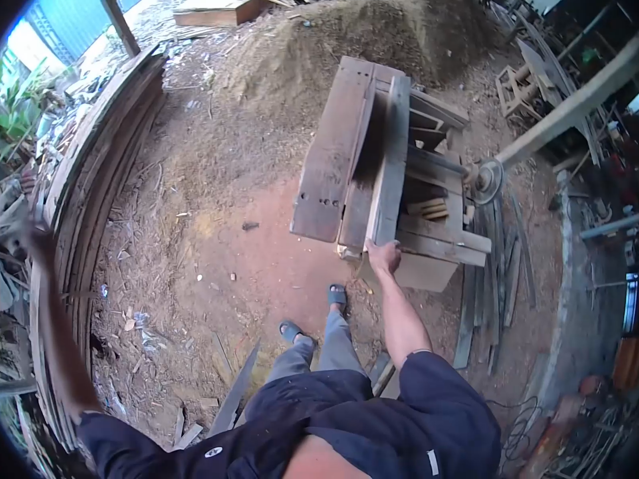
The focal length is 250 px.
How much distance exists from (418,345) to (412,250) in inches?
18.51

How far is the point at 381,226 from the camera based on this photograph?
69.9 cm

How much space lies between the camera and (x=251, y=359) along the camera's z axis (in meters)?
1.215

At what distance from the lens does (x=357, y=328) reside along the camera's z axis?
1407mm

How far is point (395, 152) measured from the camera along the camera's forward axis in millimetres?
760

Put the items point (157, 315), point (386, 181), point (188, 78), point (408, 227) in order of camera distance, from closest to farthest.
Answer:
point (386, 181) → point (408, 227) → point (157, 315) → point (188, 78)

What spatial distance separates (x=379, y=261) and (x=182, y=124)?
6.181 feet

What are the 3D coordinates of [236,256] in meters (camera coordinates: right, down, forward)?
(-0.500, 0.104, 1.422)

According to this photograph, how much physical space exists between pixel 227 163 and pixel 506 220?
7.257 feet

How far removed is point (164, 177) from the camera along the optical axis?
1490mm

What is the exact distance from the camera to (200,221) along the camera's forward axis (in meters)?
1.486

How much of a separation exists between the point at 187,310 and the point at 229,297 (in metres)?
0.317

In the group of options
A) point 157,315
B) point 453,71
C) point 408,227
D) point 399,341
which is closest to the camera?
point 399,341

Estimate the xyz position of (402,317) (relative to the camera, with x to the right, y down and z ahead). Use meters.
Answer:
(0.170, 0.161, 0.470)

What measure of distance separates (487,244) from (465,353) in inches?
39.93

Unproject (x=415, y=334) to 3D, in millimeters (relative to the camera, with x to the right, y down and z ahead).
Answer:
(185, 185, 427)

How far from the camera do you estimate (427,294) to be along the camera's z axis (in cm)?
147.0

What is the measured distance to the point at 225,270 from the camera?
4.625 ft

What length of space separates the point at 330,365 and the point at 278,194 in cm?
110.8

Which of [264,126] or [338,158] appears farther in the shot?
[264,126]

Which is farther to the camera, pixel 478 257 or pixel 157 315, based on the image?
pixel 157 315

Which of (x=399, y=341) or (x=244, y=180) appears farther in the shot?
(x=244, y=180)

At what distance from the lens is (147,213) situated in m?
1.435
